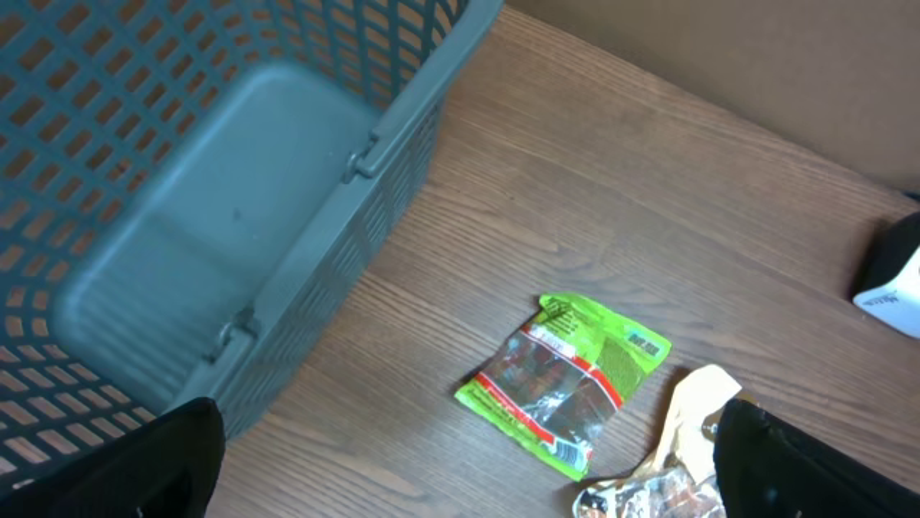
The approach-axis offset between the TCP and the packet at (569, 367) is 0.28m.
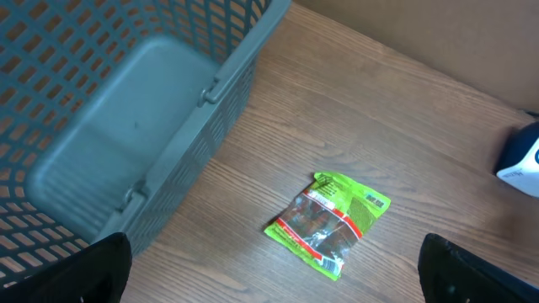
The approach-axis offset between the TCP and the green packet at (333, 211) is 0.29m.
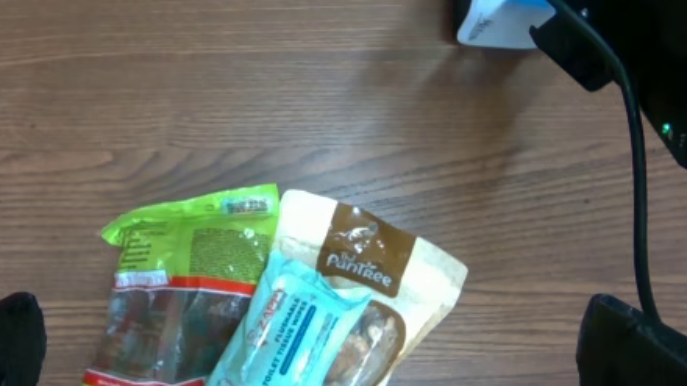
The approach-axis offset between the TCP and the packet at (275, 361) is 0.17m.
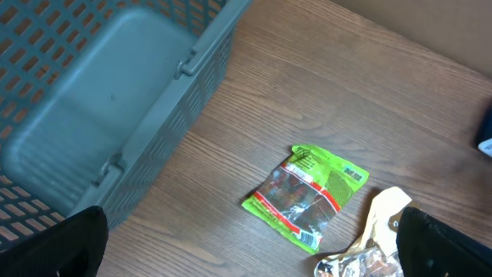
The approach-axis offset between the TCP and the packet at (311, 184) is 0.29m.
